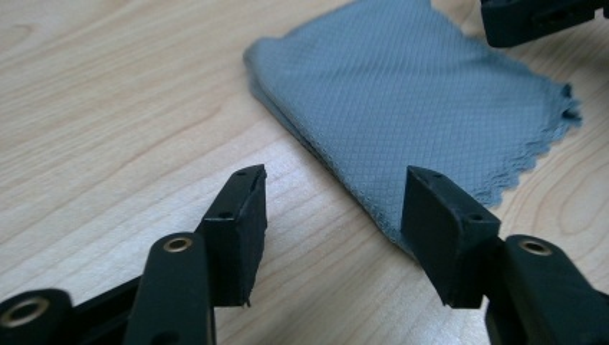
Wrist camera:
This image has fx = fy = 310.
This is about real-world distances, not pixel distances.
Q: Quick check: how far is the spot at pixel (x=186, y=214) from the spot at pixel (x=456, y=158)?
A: 112 mm
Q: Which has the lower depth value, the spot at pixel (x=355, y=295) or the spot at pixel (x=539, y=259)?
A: the spot at pixel (x=539, y=259)
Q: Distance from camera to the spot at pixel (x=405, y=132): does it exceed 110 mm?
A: yes
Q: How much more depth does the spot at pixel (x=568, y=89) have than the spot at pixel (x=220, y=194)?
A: 72 mm
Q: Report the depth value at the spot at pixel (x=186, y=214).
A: 114 mm
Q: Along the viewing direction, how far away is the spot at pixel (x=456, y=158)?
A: 134 mm
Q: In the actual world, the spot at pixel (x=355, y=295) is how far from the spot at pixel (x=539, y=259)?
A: 59 mm
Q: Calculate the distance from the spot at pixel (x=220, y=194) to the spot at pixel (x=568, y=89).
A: 174 mm
